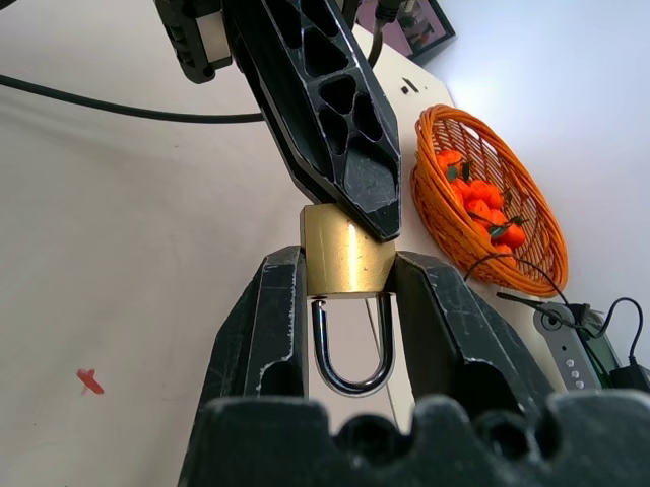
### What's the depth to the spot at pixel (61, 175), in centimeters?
23.4cm

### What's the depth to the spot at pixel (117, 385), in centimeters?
20.1cm

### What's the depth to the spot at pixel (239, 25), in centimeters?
10.8cm

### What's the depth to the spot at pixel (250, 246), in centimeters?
30.2cm

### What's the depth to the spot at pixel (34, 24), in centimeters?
26.8cm

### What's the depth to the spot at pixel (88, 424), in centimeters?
18.6cm

